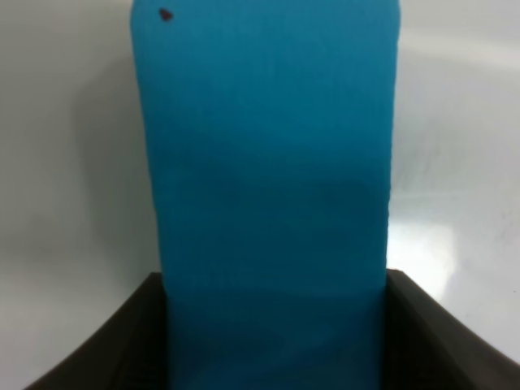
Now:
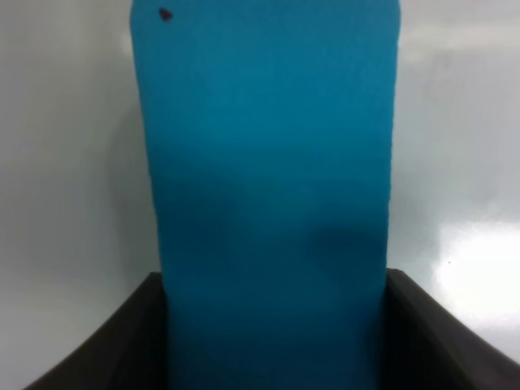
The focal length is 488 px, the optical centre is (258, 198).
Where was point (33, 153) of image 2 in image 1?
out of view
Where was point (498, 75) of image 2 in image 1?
[460, 208]
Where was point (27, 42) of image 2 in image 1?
out of view
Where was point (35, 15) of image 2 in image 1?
out of view
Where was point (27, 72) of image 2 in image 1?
out of view
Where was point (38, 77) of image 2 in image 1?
out of view
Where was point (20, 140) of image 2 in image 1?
out of view
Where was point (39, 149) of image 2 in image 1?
out of view
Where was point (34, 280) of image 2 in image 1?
out of view
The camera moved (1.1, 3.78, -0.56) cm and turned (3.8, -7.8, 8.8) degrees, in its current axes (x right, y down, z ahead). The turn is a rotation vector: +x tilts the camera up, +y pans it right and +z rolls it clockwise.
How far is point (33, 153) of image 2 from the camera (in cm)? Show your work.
In image 1: out of view, so can't triangulate
Depth ≈ 15.5 cm
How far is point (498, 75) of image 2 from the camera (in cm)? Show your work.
In image 1: (460, 208)
Lens distortion: small
Without the rotation = (460, 208) rotated by (-3.8, 7.8, -8.8) degrees = (545, 204)
Shift in y = 204 - 75 = 129 px
Pixels from centre = 204 - 198 = 6 px
Depth = (focal length · move down - pixels from centre · move ahead) / shift = (488 · 3.78 - 6 · (-0.56)) / 129 = (1844.64 - (-3.36)) / 129 = 1848 / 129 = 14.3 cm
